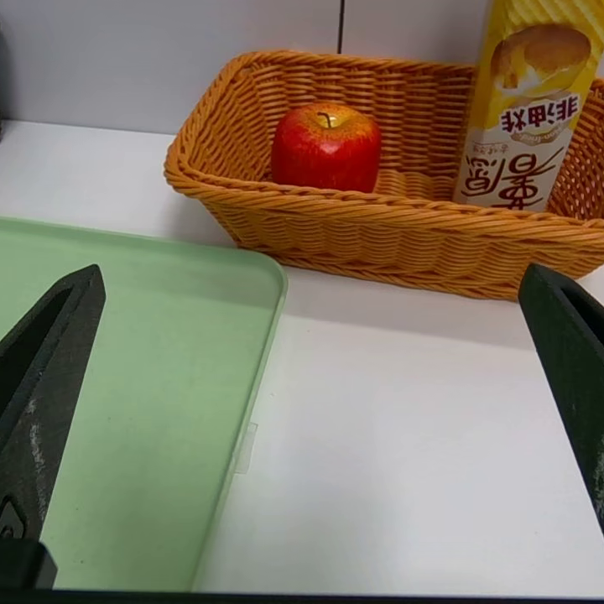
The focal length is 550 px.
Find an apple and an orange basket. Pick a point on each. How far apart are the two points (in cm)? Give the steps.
Apple: pixel (327, 137), depth ≈ 36.7 cm
Orange basket: pixel (394, 236), depth ≈ 33.6 cm
Offset in the image plane ≈ 8.0 cm
Depth offset = 36.7 - 33.6 = 3.1 cm
Straight-line distance = sqrt(offset in the image plane^2 + depth offset^2) = sqrt(8.0^2 + 3.1^2) = 8.6 cm
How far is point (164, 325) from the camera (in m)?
0.370
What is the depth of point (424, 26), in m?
0.416
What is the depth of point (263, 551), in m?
0.265
